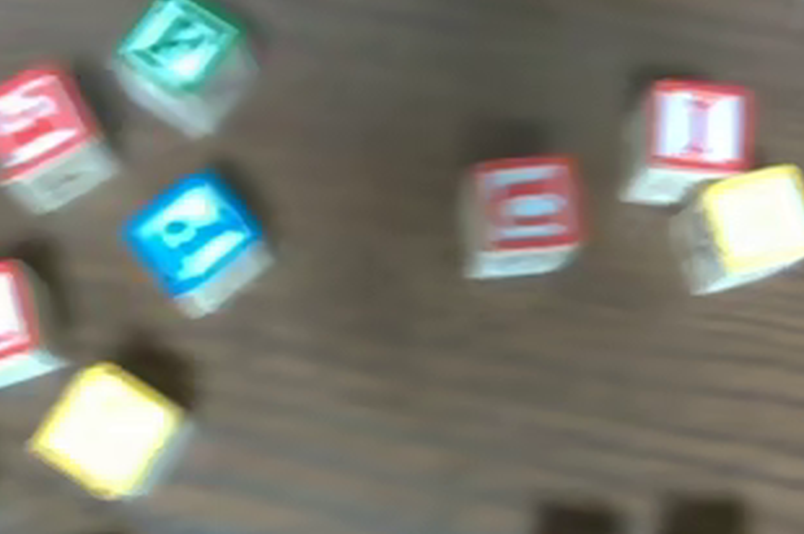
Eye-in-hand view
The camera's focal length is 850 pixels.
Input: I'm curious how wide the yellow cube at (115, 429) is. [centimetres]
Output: 3.5 centimetres
